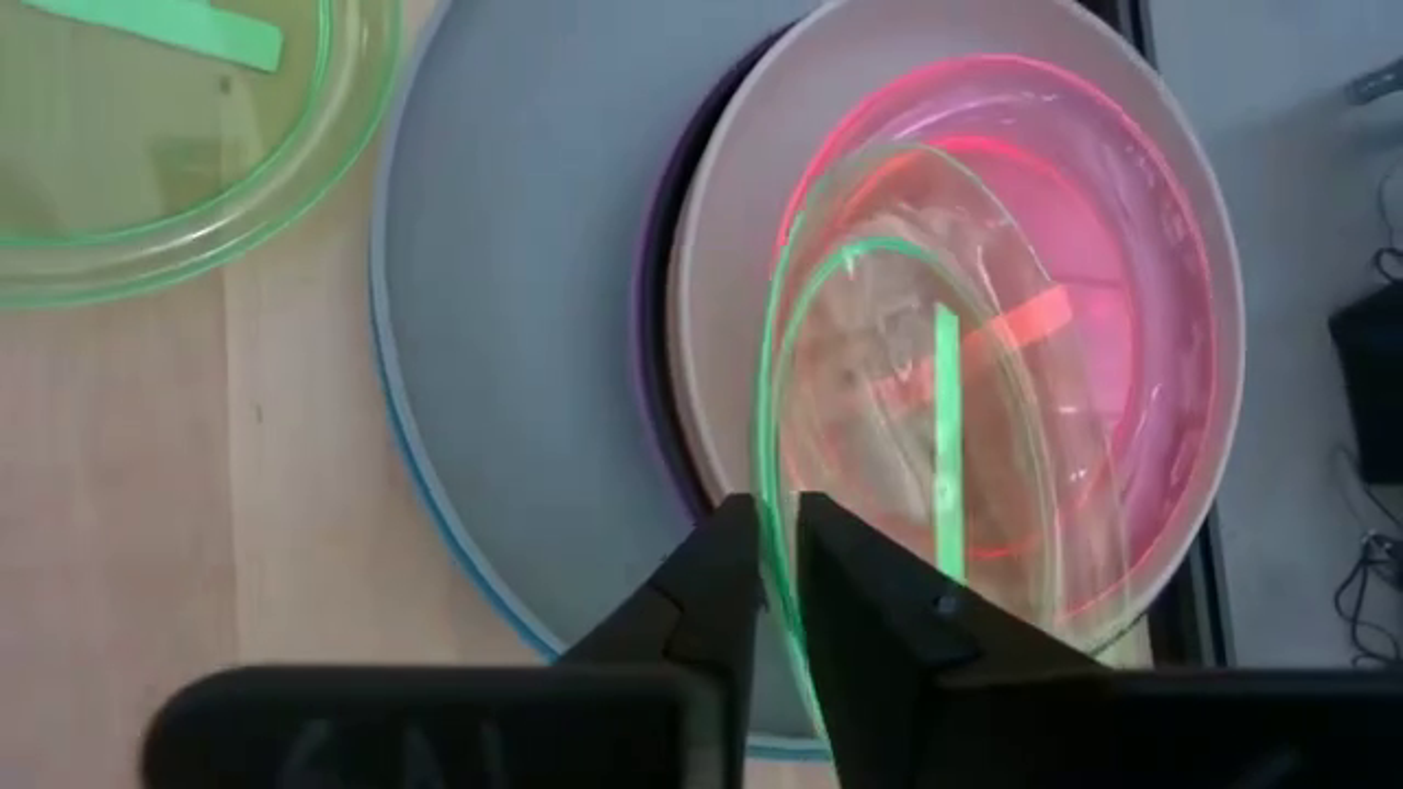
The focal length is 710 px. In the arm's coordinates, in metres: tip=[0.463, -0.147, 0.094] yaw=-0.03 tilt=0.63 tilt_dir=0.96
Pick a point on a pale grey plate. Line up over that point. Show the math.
Pale grey plate: at (724, 242)
Where the gripper would land: (626, 517)
Gap right in the picture ≈ 0.013 m
Gap up in the picture ≈ 0.064 m
Picture right, in the arm's axes = (cos(yaw), sin(yaw)) = (cos(-0.03), sin(-0.03)) = (1.000, -0.030)
Picture up, in the arm's axes = (-sin(yaw), cos(yaw)) = (0.030, 1.000)
Move = gap right × picture right + gap up × picture up = 0.013 × (1.000, -0.030) + 0.064 × (0.030, 1.000) = (0.015, 0.064) m
New position = tip + move = (0.463, -0.147) + (0.015, 0.064) = (0.478, -0.083) m
Distance to move = √(0.015² + 0.064²) = 0.066 m
Already lined up (within 0.02 m)? 0.066 ≥ 0.02, so no
